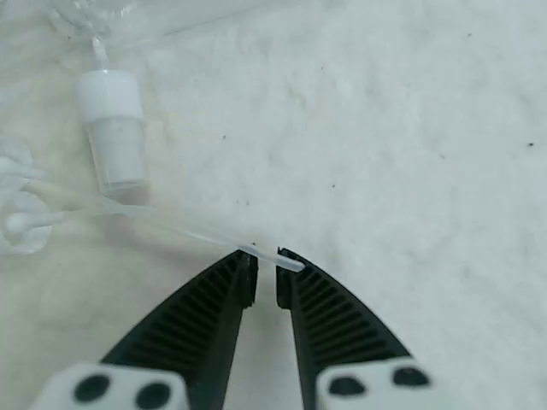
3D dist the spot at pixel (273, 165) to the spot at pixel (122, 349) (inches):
3.9
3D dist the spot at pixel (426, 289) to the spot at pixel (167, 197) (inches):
4.5
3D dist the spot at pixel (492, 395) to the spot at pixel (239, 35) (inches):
7.2
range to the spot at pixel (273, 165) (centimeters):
16.7
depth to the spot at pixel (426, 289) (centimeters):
15.5
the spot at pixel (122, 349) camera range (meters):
0.087
